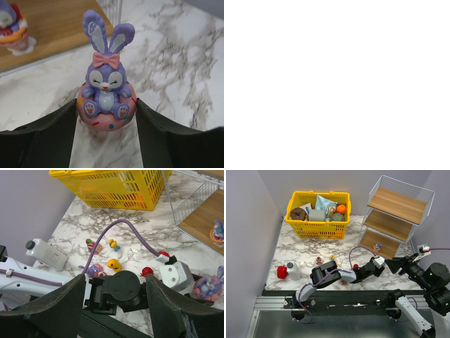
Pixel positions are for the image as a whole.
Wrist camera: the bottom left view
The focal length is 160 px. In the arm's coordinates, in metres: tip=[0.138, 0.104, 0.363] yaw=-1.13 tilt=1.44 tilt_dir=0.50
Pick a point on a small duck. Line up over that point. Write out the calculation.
Small duck: pixel (114, 244)
Where the gripper would land: (177, 326)
Error right in the image: about -0.168 m
Error up in the image: about 0.288 m
Image right, in the arm's axes = (cos(yaw), sin(yaw)) = (cos(-1.13), sin(-1.13)) = (0.427, -0.904)
Image up, in the arm's axes = (-sin(yaw), cos(yaw)) = (0.904, 0.427)
Move = error right * image right + error up * image up = -0.168 * (0.427, -0.904) + 0.288 * (0.904, 0.427) = (0.189, 0.275) m
Goal = tip + move = (0.138, 0.104) + (0.189, 0.275) = (0.327, 0.379) m
Distance to move = sqrt(0.189^2 + 0.275^2) = 0.334 m
Lined up already (within 0.02 m)? 0.334 >= 0.02, so no
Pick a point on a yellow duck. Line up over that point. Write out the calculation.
Yellow duck: pixel (114, 264)
Where the gripper would land: (177, 326)
Error right in the image: about -0.166 m
Error up in the image: about 0.200 m
Image right, in the arm's axes = (cos(yaw), sin(yaw)) = (cos(-1.13), sin(-1.13)) = (0.427, -0.904)
Image up, in the arm's axes = (-sin(yaw), cos(yaw)) = (0.904, 0.427)
Move = error right * image right + error up * image up = -0.166 * (0.427, -0.904) + 0.200 * (0.904, 0.427) = (0.110, 0.235) m
Goal = tip + move = (0.138, 0.104) + (0.110, 0.235) = (0.248, 0.339) m
Distance to move = sqrt(0.110^2 + 0.235^2) = 0.259 m
Lined up already (within 0.02 m)? 0.259 >= 0.02, so no
